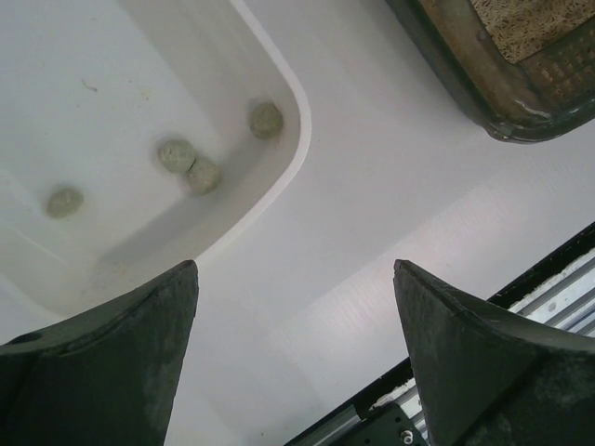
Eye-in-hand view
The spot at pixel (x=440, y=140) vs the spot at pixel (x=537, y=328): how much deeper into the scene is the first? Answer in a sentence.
The range offset of the spot at pixel (x=440, y=140) beyond the spot at pixel (x=537, y=328) is 0.283 metres.
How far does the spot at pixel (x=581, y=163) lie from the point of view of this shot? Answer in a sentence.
The range from the camera to the spot at pixel (x=581, y=163) is 0.375 metres.
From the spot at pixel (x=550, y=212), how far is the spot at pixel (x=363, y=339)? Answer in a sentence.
The straight-line distance between the spot at pixel (x=550, y=212) and the spot at pixel (x=363, y=339) is 0.240 metres.
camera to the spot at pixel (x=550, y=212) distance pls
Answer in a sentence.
In camera coordinates, the spot at pixel (x=550, y=212) has a depth of 0.380 metres.
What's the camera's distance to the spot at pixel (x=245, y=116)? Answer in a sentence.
From where the picture was taken, the spot at pixel (x=245, y=116) is about 0.342 metres away.
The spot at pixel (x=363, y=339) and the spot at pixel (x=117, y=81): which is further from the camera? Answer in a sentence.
Of the spot at pixel (x=363, y=339) and the spot at pixel (x=117, y=81), the one with the larger depth is the spot at pixel (x=363, y=339).
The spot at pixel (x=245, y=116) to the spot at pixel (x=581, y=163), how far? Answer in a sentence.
The distance from the spot at pixel (x=245, y=116) to the spot at pixel (x=581, y=163) is 0.350 metres.
